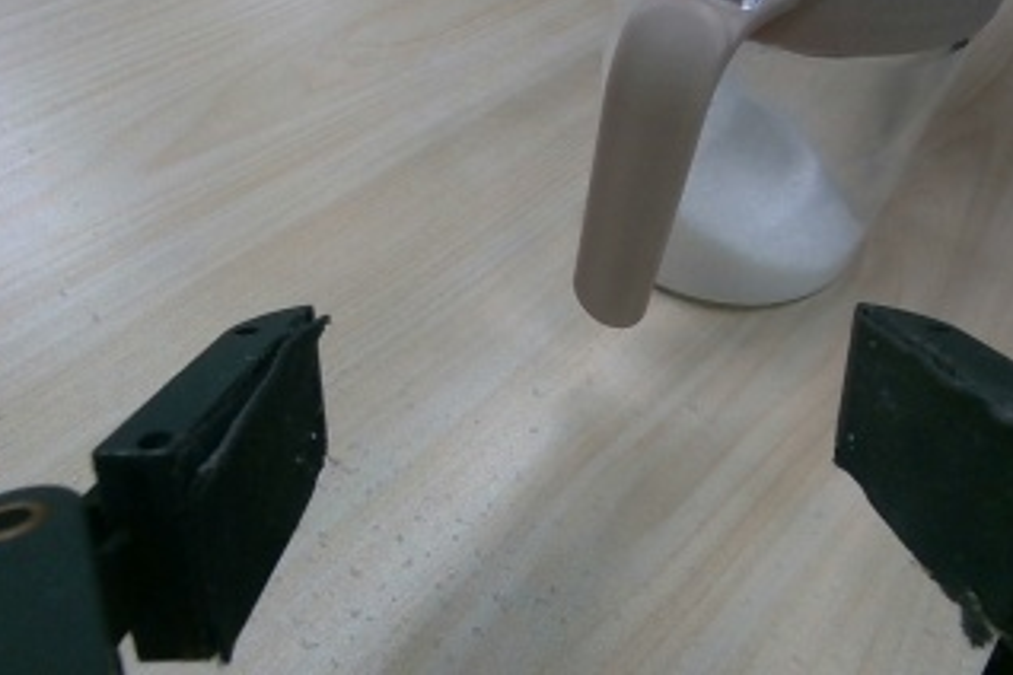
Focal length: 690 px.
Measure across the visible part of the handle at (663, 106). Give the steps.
True size ≈ 6.0 cm
Edge pixels: (577, 285), (715, 2)
Size in the image = √((715 - 577)² + (285 - 2)²) = 315 px
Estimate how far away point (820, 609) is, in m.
0.136
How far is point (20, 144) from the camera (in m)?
0.217
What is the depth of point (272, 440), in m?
0.081
